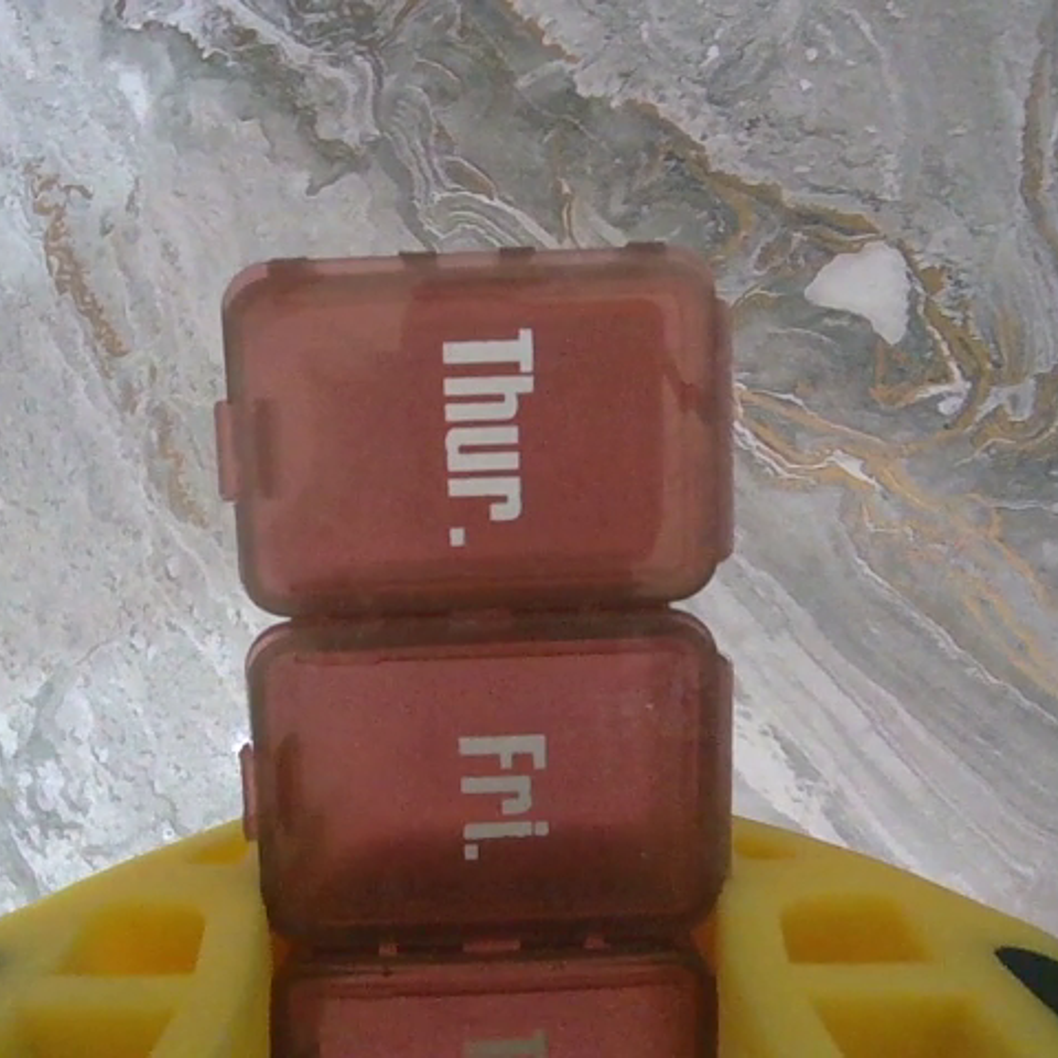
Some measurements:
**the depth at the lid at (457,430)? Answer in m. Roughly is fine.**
0.07 m.

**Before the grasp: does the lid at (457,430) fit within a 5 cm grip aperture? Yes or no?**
Yes.

